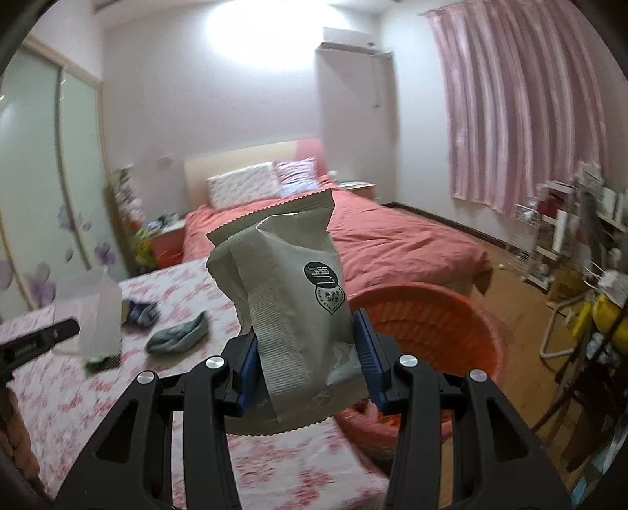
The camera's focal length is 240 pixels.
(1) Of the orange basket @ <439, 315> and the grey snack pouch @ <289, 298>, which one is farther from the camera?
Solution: the orange basket
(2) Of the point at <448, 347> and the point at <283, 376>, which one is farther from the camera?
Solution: the point at <448, 347>
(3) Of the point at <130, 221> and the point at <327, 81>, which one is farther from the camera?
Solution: the point at <327, 81>
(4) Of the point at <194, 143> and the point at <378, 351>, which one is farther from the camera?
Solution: the point at <194, 143>
